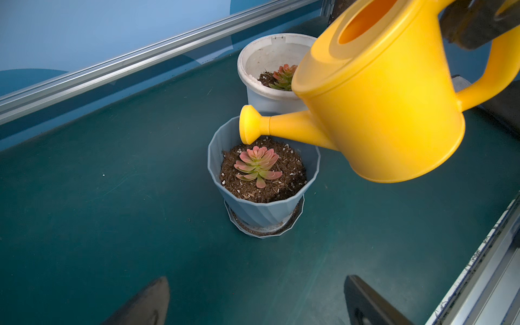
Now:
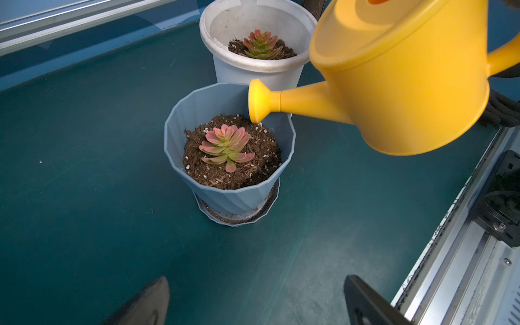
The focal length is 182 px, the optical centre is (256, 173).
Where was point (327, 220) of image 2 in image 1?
[352, 238]
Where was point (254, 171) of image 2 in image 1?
[281, 187]
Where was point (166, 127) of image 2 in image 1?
[209, 148]
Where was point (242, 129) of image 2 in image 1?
[271, 150]
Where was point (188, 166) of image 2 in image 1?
[223, 182]
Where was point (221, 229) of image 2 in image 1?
[249, 240]
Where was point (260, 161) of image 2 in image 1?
[287, 178]
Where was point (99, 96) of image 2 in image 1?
[150, 121]
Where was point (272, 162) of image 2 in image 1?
[298, 180]
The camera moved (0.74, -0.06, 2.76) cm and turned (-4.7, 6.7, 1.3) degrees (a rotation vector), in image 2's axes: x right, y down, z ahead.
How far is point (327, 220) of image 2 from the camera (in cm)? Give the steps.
Match in image 1: (352, 238)
Lens distortion: small
Corrected for the turn = (352, 238) rotated by (4.7, -6.7, -1.3) degrees = (326, 217)
Shift in y = 217 - 220 = -3 px, too small to triangulate
Estimated depth ≈ 28.8 cm
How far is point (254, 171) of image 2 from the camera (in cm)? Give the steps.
Match in image 1: (281, 187)
Lens distortion: small
Corrected for the turn = (281, 187) rotated by (4.7, -6.7, -1.3) degrees = (260, 172)
Shift in x = 260 - 254 = 6 px, too small to triangulate
Estimated depth ≈ 21.3 cm
